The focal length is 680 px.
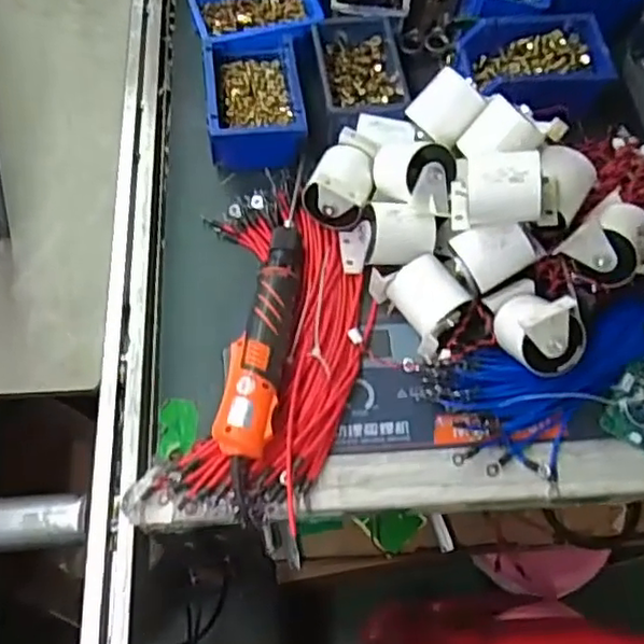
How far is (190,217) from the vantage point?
0.722 m

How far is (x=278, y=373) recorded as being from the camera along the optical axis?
2.002 ft

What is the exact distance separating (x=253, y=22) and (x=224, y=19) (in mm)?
35

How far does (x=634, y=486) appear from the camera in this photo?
623 mm

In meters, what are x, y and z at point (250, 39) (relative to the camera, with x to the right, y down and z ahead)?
(-0.083, -0.329, 0.790)

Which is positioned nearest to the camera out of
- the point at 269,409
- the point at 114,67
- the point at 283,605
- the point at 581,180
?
the point at 269,409

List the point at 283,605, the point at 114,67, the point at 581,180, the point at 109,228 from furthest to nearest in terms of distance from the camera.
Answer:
the point at 283,605
the point at 114,67
the point at 109,228
the point at 581,180

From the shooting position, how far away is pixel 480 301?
662 mm

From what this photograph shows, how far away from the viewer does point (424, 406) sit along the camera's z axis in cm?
65.2

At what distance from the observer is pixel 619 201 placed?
0.670 meters

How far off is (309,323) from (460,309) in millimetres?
147

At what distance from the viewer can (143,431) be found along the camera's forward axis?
64.7cm

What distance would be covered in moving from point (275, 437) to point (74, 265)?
305mm

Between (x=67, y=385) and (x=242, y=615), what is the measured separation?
73.9 centimetres

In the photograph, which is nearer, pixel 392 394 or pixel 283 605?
pixel 392 394

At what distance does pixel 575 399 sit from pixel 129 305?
45.6cm

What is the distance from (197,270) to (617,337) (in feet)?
1.393

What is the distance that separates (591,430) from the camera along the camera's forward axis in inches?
25.58

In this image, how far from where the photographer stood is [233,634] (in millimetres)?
1219

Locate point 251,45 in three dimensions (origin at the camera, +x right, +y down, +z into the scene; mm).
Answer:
(-82, -322, 792)

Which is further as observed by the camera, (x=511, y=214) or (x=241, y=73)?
(x=241, y=73)

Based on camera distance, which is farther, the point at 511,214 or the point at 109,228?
the point at 109,228

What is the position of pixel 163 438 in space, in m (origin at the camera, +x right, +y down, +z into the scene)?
(-0.143, 0.106, 0.613)
